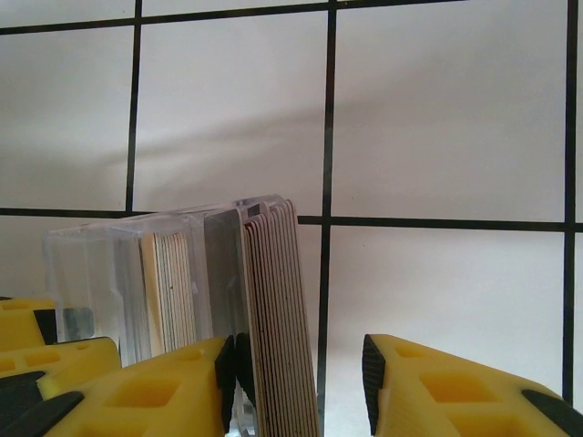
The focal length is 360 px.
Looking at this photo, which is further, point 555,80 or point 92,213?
point 92,213

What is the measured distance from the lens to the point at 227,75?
174 mm

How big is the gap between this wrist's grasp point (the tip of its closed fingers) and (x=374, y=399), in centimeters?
2.1

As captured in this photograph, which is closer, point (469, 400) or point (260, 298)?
point (469, 400)

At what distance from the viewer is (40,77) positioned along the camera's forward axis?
0.632 ft

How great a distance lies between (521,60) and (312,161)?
9.8cm

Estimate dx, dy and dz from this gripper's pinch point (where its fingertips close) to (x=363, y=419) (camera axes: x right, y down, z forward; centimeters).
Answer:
(3.0, 5.3, 6.5)

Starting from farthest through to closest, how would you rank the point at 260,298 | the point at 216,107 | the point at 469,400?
1. the point at 216,107
2. the point at 260,298
3. the point at 469,400

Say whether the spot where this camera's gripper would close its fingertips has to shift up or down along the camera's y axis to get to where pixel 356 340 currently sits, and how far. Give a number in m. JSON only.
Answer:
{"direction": "down", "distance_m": 0.019}

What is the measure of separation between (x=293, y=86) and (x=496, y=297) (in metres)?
0.13

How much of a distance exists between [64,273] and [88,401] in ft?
0.49

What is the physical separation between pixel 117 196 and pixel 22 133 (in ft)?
0.23

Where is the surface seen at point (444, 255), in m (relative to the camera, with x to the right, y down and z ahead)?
(0.066, 0.014, 0.155)

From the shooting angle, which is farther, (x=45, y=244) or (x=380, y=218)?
(x=45, y=244)

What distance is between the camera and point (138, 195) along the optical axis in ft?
0.59

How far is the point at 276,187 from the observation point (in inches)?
6.63

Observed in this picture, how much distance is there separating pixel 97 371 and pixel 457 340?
5.75 inches

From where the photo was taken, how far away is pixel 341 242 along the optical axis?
0.16 m

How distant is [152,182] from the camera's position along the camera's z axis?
0.18 m

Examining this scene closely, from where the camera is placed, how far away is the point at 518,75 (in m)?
0.15

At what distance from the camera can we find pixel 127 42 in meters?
0.18

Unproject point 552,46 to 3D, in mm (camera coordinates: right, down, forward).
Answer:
(109, -74, 149)

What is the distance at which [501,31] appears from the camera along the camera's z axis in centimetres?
15.3

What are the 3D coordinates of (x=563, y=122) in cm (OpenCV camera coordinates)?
(11.3, -4.2, 14.8)

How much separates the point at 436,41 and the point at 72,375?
0.20 m

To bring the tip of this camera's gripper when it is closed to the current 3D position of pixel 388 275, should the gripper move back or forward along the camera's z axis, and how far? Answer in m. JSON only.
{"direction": "forward", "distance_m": 0.066}

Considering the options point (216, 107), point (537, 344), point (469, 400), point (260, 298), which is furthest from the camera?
point (216, 107)
